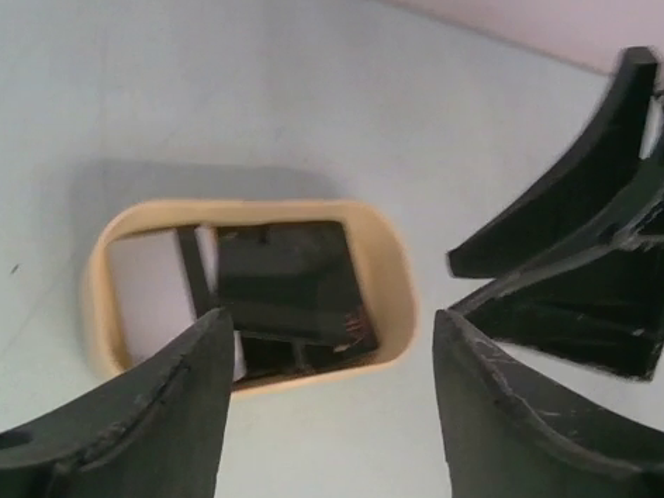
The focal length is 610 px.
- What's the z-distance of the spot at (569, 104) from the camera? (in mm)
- About 630mm.
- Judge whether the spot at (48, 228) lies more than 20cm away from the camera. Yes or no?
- Yes.
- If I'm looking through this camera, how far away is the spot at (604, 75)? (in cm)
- Close to 69.8cm.
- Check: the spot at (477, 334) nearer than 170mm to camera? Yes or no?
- Yes.
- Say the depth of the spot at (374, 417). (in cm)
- The depth is 38.2cm.
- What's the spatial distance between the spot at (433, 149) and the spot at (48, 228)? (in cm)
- 29.9cm or so.
